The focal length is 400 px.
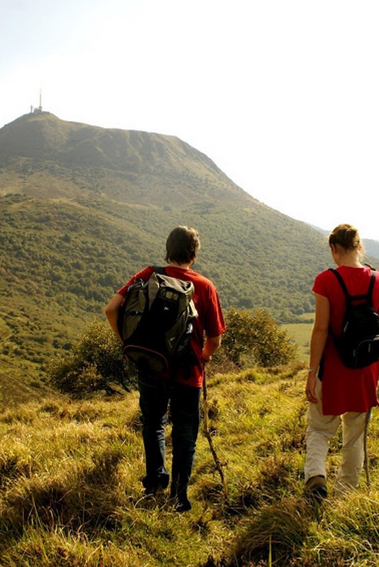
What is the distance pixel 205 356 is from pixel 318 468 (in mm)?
1293

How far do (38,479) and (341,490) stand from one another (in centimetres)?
258

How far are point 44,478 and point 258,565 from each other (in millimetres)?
2066

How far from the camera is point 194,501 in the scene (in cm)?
363

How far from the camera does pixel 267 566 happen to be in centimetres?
237

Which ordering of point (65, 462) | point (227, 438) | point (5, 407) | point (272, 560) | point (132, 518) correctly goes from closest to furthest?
point (272, 560) < point (132, 518) < point (65, 462) < point (227, 438) < point (5, 407)

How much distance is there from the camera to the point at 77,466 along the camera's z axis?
12.5ft

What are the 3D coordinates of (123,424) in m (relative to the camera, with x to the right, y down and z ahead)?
(-0.97, 2.10, 5.85)

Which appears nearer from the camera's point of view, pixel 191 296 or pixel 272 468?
pixel 191 296

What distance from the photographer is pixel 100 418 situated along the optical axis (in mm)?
6829

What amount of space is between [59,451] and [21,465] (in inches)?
22.7

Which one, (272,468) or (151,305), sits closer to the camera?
(151,305)

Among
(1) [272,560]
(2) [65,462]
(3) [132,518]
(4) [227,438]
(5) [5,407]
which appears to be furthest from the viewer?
(5) [5,407]

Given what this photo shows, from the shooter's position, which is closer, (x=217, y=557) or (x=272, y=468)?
(x=217, y=557)

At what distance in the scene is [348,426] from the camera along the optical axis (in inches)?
135

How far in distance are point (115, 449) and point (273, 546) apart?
2182 millimetres

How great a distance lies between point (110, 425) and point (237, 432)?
199 centimetres

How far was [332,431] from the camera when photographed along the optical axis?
342 centimetres

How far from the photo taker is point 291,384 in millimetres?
8383

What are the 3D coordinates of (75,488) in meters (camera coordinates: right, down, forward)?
(-0.97, 1.75, 3.36)

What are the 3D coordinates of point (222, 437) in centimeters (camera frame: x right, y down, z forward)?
(44, 209, 535)

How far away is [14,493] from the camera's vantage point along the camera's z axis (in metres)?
3.29

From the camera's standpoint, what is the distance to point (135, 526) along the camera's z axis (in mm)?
2992
